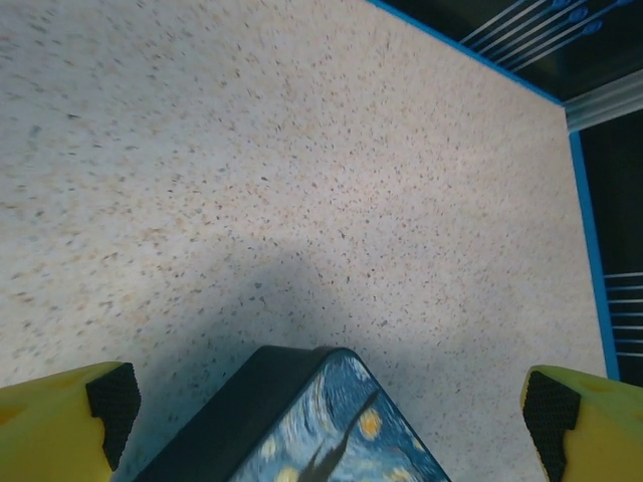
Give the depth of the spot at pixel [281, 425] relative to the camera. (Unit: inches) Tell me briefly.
Around 6.2 inches.
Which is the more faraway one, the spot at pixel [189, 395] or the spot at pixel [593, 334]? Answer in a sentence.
The spot at pixel [593, 334] lies farther out.
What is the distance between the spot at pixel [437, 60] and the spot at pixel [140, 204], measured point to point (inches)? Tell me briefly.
Roughly 13.0 inches in a straight line.
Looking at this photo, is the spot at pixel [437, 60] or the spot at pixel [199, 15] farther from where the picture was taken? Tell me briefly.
Looks like the spot at pixel [437, 60].
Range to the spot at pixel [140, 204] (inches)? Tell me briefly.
Roughly 8.3 inches.
